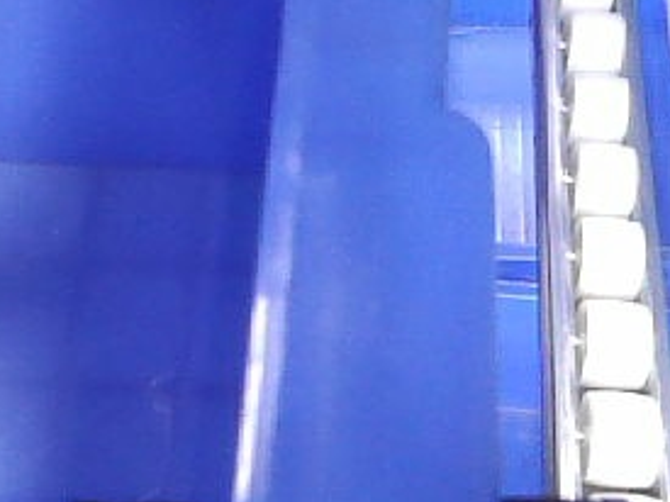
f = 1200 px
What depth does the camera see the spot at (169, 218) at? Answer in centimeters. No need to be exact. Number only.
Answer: 31
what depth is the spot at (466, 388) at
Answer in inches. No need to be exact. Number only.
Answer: 4
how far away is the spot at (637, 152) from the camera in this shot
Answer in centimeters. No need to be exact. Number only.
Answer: 46
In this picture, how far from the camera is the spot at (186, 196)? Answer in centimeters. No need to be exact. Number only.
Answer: 32
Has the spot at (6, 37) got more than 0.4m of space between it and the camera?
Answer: no
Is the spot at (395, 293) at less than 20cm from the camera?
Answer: yes
